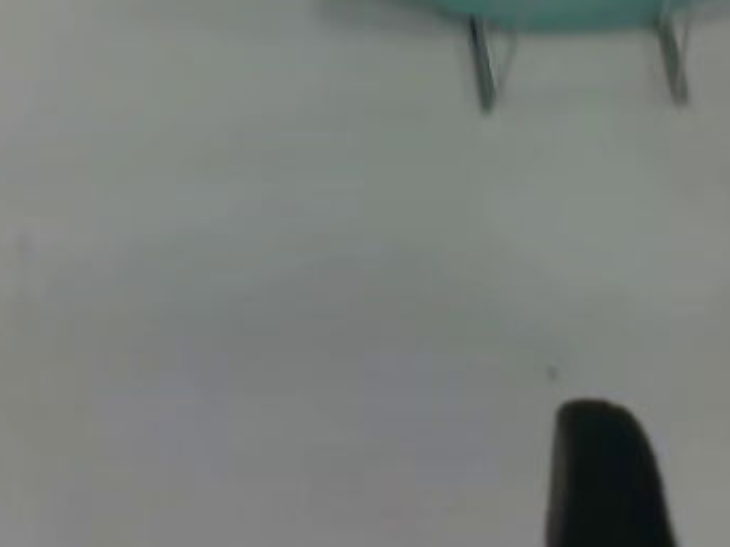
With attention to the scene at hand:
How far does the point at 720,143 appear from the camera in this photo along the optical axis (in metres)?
0.546

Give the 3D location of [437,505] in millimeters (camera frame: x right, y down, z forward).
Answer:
(26, 85, 482)

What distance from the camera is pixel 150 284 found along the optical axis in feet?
1.705

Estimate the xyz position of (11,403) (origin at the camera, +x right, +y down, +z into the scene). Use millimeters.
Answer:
(-133, 49, 499)

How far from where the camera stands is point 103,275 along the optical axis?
52.1 cm

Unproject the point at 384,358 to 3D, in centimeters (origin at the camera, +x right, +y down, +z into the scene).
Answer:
(0.7, 3.3, 50.6)

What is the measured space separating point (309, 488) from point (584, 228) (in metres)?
0.153

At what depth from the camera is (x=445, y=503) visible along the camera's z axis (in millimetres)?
482

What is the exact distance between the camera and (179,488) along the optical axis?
48.5 cm

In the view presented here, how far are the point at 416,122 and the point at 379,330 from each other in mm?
97

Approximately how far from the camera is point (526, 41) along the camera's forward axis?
0.569 meters

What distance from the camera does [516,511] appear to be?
1.577ft

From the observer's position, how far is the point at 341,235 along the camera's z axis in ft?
1.735

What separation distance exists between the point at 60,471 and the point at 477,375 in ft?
0.523

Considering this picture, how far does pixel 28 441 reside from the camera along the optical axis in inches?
19.41

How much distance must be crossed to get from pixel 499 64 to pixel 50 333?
22.0cm

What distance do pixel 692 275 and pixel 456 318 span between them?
9.6cm

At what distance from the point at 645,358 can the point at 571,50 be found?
0.146 m
